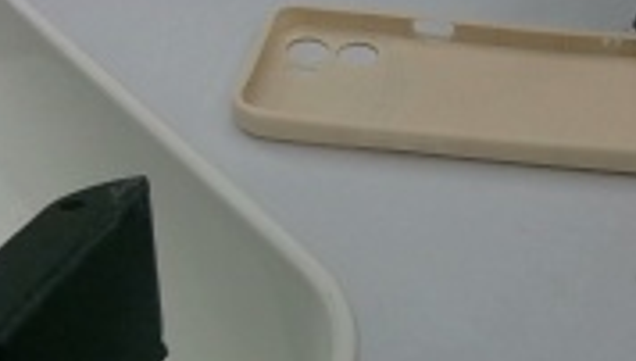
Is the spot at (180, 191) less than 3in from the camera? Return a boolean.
False
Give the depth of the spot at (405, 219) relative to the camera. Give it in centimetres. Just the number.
24.4
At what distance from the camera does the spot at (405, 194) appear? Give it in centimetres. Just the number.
25.4
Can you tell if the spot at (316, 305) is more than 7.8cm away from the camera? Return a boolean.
True
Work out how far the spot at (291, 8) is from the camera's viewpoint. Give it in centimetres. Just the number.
33.6
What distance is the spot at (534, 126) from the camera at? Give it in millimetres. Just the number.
281
